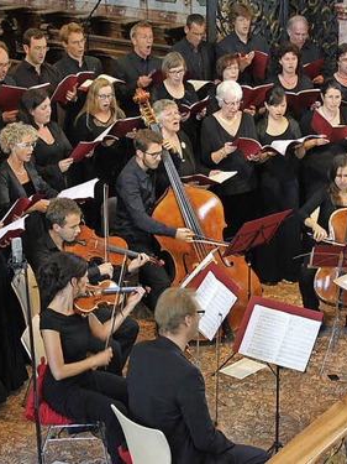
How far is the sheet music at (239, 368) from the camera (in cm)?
664.5
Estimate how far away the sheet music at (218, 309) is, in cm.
558.6
